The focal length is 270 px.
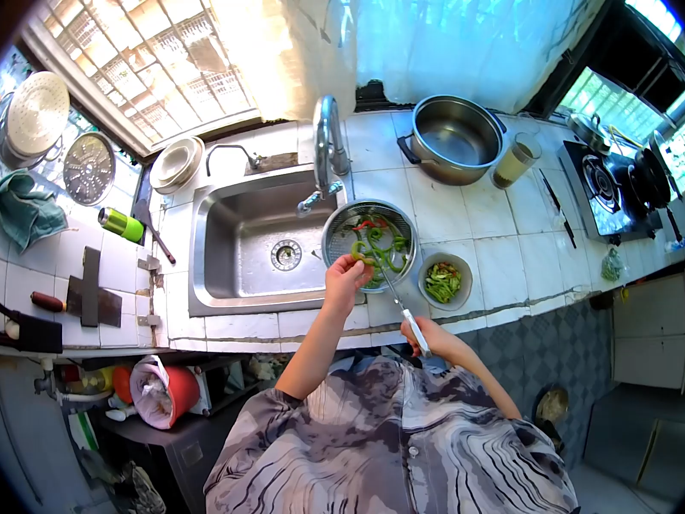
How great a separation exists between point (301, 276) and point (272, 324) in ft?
0.909

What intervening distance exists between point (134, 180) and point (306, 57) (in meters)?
1.300

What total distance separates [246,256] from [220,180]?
296 mm

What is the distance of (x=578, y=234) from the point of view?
2.025 feet

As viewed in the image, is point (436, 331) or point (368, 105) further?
point (368, 105)

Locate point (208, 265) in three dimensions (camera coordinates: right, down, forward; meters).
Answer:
(-0.404, 0.024, 0.720)

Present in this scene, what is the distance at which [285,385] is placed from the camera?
1.295 feet

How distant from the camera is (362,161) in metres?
0.724

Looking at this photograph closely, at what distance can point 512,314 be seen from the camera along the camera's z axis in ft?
1.932

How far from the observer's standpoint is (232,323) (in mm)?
648

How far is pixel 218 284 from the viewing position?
75.8 cm

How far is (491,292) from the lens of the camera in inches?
24.16

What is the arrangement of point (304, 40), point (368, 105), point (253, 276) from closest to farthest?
point (304, 40) < point (368, 105) < point (253, 276)

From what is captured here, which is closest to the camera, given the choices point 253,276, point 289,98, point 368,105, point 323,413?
point 323,413

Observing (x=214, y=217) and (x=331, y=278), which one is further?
(x=214, y=217)

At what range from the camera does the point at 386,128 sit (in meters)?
0.744

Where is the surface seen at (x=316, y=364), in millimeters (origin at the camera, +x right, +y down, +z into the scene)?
(-43, 176, 410)

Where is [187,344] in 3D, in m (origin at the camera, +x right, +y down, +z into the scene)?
(-0.449, 0.246, 0.636)

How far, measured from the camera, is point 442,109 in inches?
27.57

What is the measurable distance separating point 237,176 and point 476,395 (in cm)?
82.0

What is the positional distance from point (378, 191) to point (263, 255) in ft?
1.530

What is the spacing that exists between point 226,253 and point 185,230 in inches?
6.79

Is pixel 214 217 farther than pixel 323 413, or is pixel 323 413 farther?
pixel 214 217
